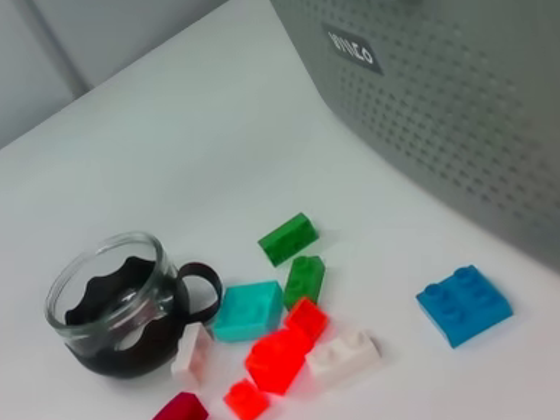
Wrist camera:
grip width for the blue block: 3.3 centimetres
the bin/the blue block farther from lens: the blue block
